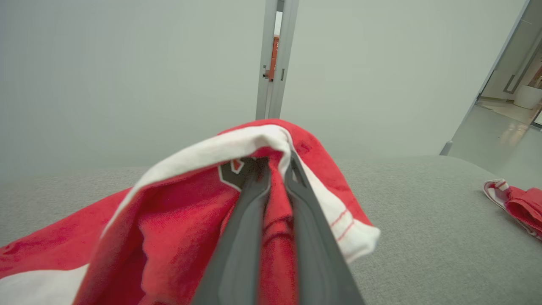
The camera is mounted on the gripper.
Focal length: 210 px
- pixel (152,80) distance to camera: 54 cm
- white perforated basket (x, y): No white perforated basket visible
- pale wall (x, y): (127,76)
